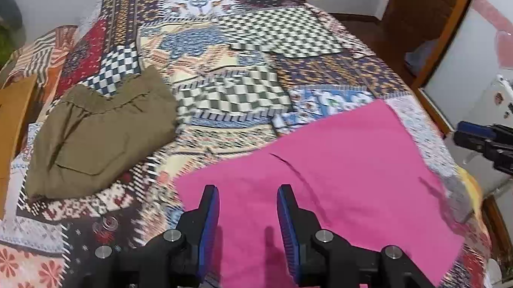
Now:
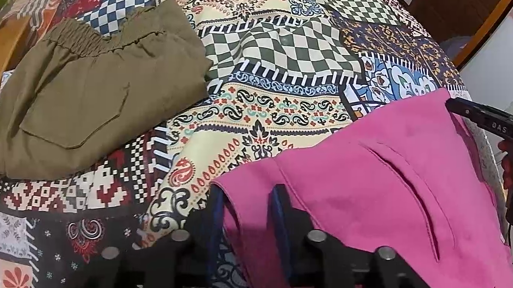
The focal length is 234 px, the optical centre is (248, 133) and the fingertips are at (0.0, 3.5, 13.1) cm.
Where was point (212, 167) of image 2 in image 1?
[179, 175]
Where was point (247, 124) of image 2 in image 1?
[200, 150]
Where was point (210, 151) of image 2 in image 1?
[178, 166]
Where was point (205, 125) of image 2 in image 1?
[175, 152]
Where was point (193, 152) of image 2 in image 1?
[168, 168]
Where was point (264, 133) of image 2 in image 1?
[212, 154]
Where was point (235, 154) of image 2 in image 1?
[193, 167]
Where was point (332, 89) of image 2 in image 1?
[263, 120]
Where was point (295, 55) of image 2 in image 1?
[237, 100]
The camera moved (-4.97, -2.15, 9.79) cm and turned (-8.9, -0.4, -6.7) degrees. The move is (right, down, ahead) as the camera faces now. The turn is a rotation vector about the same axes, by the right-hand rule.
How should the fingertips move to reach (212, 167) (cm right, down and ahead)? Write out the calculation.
In image 1: (179, 175)
Lens distortion: small
Without the rotation = (179, 175) rotated by (8.9, 0.4, 6.7) degrees = (179, 130)
Shift in y = 130 - 167 = -37 px
Pixels from centre = 130 - 133 = -3 px
Depth = (focal length · move down - pixels from centre · move ahead) / shift = (234 · (-2.15) - (-3) · 9.79) / (-37) = (-503.1 - (-29.37)) / (-37) = -473.73 / (-37) = 12.8 cm
Right of the camera = (x - centre x) · depth / focal length = (212 - 248) · 12.8 / 234 = -2.0 cm
Down from the camera = (y - centre y) · depth / focal length = (167 - 133) · 12.8 / 234 = 1.9 cm
Offset = (right, down, depth) - fingertips = (-2.0, 1.9, 12.8) - (0.0, 3.5, 13.1) = (-2.0, -1.6, -0.3) cm
Would the fingertips close on that exact spot? maybe
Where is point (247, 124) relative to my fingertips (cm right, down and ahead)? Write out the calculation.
In image 1: (200, 150)
Lens distortion: small
Without the rotation = (200, 150) rotated by (8.9, 0.4, 6.7) degrees = (202, 108)
Shift in x = 202 - 247 = -45 px
Pixels from centre = 202 - 248 = -46 px
Depth = (focal length · move right - pixels from centre · move ahead) / shift = (234 · (-4.97) - (-46) · 9.79) / (-45) = (-1162.98 - (-450.34)) / (-45) = -712.64 / (-45) = 15.8 cm
Right of the camera = (x - centre x) · depth / focal length = (247 - 248) · 15.8 / 234 = -0.1 cm
Down from the camera = (y - centre y) · depth / focal length = (124 - 133) · 15.8 / 234 = -0.6 cm
Offset = (right, down, depth) - fingertips = (-0.1, -0.6, 15.8) - (0.0, 3.5, 13.1) = (-0.1, -4.1, 2.7) cm
Would the fingertips close on that exact spot? no
